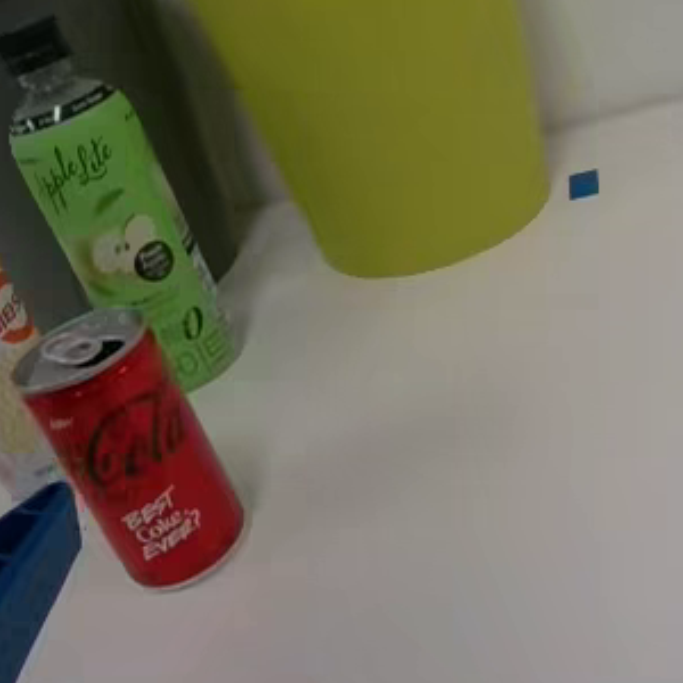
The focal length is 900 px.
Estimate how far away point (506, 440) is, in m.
0.374
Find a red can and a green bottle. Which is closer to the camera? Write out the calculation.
Red can: pixel (105, 399), depth ~ 31.3 cm
Green bottle: pixel (87, 160), depth ~ 43.4 cm
Comparison: 31.3 < 43.4
Answer: red can
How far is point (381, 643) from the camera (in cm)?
30.1
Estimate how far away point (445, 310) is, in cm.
48.4
